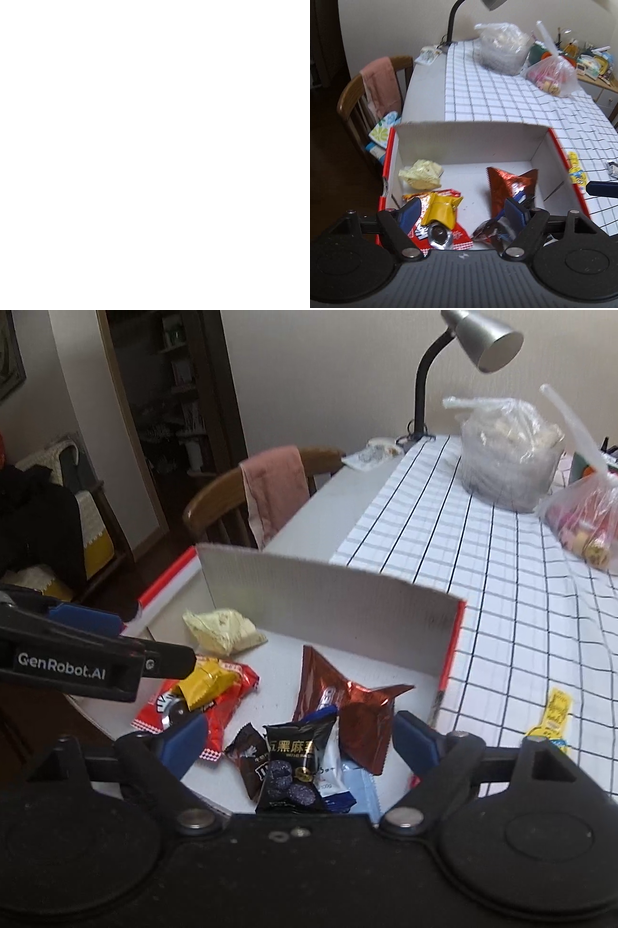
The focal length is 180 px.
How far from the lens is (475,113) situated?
0.47 meters

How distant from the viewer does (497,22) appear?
77.8 centimetres

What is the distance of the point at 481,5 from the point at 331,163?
4.928 feet

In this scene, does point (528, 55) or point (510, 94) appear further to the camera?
point (528, 55)

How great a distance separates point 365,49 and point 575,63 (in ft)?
3.59

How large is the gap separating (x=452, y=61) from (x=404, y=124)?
1.686 ft

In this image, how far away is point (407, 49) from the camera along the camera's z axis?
843mm

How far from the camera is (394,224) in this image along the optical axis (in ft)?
0.27

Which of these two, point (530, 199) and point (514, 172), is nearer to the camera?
point (530, 199)

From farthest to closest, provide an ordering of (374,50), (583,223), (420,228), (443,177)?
(374,50) > (443,177) > (420,228) > (583,223)

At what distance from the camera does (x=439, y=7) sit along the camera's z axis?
0.68 m

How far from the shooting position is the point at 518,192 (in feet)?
0.87

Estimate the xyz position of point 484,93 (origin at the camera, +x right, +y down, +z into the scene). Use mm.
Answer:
(65, -191, 536)

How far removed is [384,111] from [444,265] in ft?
2.48

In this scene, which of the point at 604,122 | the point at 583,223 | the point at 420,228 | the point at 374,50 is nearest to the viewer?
the point at 583,223

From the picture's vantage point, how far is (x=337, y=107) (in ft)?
1.42

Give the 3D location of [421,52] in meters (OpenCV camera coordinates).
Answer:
(-0.203, -0.491, 0.734)

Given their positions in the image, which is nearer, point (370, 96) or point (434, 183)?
point (434, 183)

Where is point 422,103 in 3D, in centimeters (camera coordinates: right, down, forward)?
(-11.7, -14.1, 47.3)

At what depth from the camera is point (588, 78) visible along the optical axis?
2.579 ft

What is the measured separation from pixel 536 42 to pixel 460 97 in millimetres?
469

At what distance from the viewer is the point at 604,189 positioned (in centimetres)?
14.3

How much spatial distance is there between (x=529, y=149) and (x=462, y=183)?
0.15m
